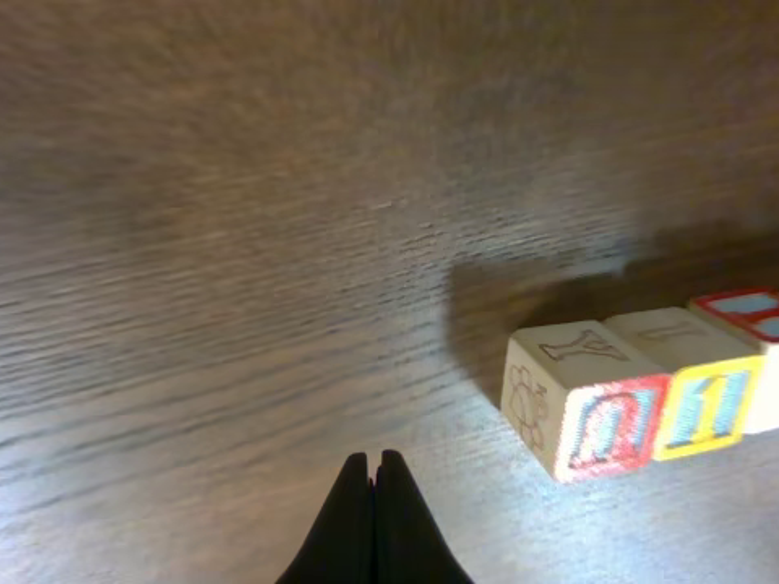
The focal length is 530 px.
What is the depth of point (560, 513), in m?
0.190
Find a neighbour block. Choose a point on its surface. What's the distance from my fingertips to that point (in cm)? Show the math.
Where the fingertips would meet: pixel (374, 479), depth ≈ 9.5 cm
Neighbour block: pixel (585, 390), depth ≈ 12.9 cm
Ahead = object depth − fingertip depth = 12.9 − 9.5 = 3.4 cm
Right of the fingertips ≈ 5.1 cm
Down from the fingertips ≈ -1.0 cm
Straight-line distance = √(ahead² + right² + down²) = √(3.4² + 5.1² + (-1.0)²) = 6.2 cm
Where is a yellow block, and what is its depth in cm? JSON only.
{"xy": [714, 386], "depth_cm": 13.7}
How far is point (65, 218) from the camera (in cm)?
11.1
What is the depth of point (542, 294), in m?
0.150
